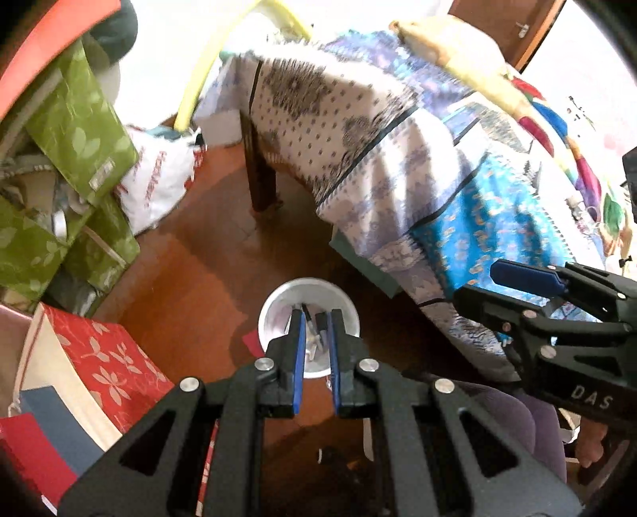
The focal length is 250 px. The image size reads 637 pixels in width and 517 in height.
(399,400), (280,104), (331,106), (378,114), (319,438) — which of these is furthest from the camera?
(319,438)

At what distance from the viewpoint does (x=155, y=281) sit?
1.935 feet

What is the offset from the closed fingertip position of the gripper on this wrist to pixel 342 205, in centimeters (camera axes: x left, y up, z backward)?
(-3.0, 10.0, -17.8)

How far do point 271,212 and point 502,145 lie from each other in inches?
24.75

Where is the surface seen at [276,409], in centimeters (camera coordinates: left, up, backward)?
(1.3, -4.8, -6.6)

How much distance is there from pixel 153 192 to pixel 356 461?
0.955m

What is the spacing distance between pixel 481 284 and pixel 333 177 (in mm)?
248

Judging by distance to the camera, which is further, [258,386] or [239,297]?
[239,297]

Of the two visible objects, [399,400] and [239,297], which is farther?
[239,297]

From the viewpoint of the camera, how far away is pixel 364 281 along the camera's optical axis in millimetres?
684

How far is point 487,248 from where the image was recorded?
264 mm

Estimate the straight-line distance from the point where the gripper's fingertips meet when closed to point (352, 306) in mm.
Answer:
337

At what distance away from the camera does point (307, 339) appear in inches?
23.02

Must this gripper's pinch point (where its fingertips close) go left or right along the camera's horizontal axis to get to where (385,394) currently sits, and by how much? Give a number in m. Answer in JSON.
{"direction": "right", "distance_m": 0.020}

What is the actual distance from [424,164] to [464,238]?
0.110 meters

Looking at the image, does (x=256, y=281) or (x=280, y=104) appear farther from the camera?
(x=256, y=281)

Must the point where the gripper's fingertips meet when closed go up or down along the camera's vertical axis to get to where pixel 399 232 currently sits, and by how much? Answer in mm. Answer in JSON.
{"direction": "up", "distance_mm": 66}

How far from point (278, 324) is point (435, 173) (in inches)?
18.55

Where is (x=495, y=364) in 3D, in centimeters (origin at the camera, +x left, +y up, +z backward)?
(-31.0, -18.9, -31.4)

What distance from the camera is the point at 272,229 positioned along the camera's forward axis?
70.4 cm

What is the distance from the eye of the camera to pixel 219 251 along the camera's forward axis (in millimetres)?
654

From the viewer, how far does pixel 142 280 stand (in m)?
0.582

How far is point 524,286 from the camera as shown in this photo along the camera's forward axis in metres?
0.121

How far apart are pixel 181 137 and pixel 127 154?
503 millimetres

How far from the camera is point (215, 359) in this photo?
1.807ft

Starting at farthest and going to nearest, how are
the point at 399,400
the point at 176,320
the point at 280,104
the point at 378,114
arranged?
the point at 176,320
the point at 280,104
the point at 378,114
the point at 399,400

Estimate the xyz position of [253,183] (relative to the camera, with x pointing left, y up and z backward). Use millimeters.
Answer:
(162, 182, -574)
